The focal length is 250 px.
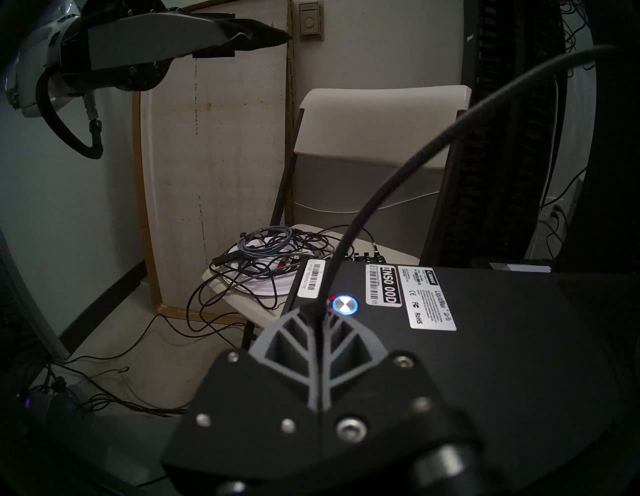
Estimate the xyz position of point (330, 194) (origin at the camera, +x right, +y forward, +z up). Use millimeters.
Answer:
(60, 1041, 207)

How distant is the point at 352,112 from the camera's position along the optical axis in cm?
67.2

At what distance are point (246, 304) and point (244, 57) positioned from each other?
0.80 meters

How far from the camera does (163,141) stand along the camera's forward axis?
0.86 m

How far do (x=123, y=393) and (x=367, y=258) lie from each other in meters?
0.94

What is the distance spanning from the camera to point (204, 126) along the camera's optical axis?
2.722 feet

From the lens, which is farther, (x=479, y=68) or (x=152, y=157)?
(x=152, y=157)

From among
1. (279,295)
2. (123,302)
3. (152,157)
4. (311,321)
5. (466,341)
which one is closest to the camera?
(311,321)

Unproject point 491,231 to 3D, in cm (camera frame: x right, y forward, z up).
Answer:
(65.4, 84.7, 4.1)

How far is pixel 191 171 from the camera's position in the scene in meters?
0.88

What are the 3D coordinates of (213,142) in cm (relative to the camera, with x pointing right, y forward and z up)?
(-37.4, 84.2, 36.0)

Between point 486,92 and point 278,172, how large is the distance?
0.73 metres

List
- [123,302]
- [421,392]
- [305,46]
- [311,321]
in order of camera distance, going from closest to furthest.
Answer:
[421,392] → [311,321] → [305,46] → [123,302]

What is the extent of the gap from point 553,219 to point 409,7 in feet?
3.45

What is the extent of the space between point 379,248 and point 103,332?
121.7 cm

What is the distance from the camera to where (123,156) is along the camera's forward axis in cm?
102.3

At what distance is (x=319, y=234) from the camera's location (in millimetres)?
702

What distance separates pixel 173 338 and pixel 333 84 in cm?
117.1

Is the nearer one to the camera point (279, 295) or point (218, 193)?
point (279, 295)

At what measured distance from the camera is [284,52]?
727mm

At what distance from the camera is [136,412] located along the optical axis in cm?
64.1

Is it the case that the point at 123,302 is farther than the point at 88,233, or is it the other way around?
the point at 123,302

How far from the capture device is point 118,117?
3.082ft
